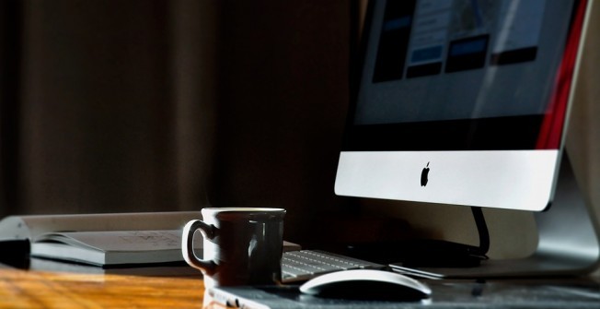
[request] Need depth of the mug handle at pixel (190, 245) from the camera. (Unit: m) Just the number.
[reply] 1.324
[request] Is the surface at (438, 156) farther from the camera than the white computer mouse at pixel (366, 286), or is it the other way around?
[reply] surface at (438, 156)
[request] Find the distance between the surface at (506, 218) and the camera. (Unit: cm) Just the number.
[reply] 184.3
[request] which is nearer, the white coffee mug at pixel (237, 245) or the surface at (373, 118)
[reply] white coffee mug at pixel (237, 245)
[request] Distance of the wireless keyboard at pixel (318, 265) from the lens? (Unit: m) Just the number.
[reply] 1.447
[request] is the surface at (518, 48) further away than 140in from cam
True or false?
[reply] False
